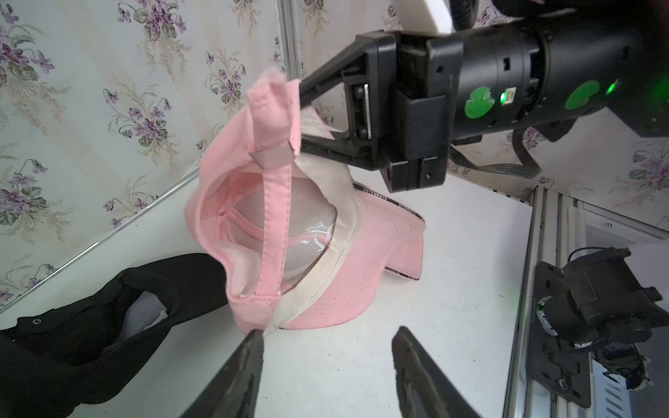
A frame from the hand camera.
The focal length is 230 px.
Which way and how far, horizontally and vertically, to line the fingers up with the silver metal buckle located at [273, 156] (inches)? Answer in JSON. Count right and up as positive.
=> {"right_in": -1.1, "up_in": 2.3}
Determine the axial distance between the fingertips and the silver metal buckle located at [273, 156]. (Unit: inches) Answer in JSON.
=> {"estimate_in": 1.8}
